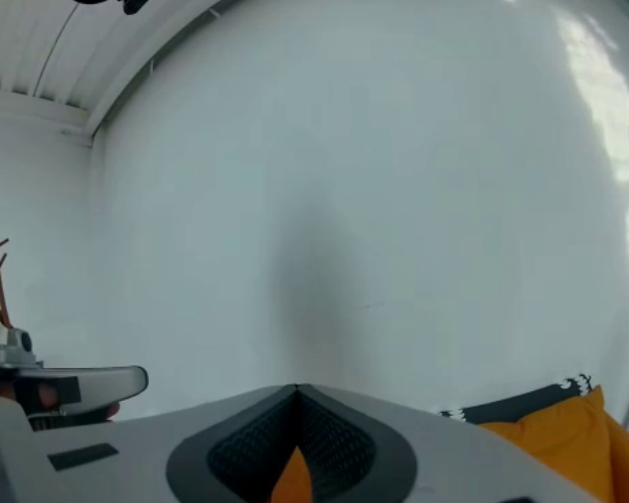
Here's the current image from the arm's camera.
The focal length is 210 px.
**Find the distance between the spot at (157, 393) and the camera. (Unit: centimeters) Roughly is fine. Digits only.**
85

**Let me check the distance from the spot at (186, 198) to the spot at (137, 356). (Unit: centimeters) Roughly is fine. Digits only.**
105

**depth from camera for the spot at (153, 359)
(Unit: centimeters) Roughly is fine. Digits only.**
85

**how much farther is the spot at (258, 271) compared to the spot at (445, 181)
(Unit: centimeters) Roughly is fine. Digits only.**
16

